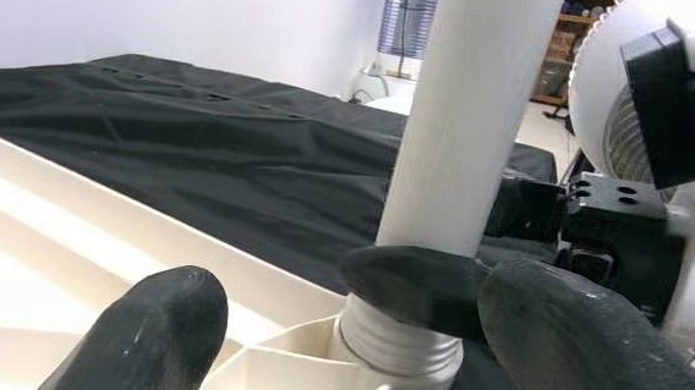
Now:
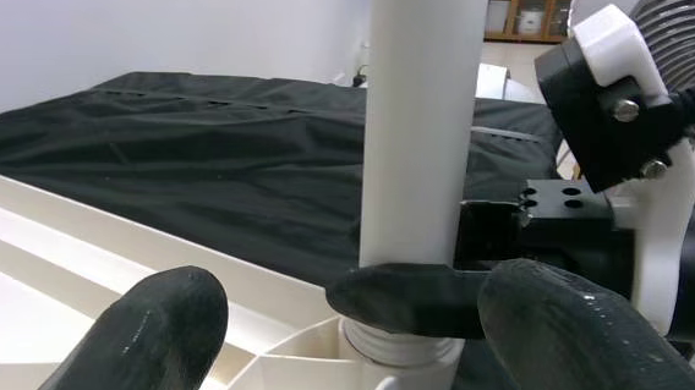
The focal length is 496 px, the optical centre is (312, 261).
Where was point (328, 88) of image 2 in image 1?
[332, 101]
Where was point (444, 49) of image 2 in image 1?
[516, 46]
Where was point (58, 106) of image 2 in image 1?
[51, 73]
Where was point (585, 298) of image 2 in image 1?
on the gripper
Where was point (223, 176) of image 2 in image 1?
[219, 168]
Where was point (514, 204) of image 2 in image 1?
moved
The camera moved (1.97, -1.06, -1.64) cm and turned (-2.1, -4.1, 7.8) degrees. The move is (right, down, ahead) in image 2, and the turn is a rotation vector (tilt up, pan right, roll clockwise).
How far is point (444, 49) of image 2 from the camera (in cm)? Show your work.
In image 1: (516, 46)
Lens distortion: small
Without the rotation = (516, 46) rotated by (2.1, 4.1, -7.8) degrees = (529, -13)
Parallax in x = 529 - 444 = 85 px
Pixels from centre = 529 - 312 = 217 px
Depth = (focal length × move right - pixels from centre × move ahead) / parallax = (496 × 1.97 - 217 × (-1.64)) / 85 = (977.12 - (-355.88)) / 85 = 1333 / 85 = 15.7 cm
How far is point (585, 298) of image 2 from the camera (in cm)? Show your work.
In image 1: it moves with the camera, so can't triangulate
Depth by eye ≈ 7.2 cm
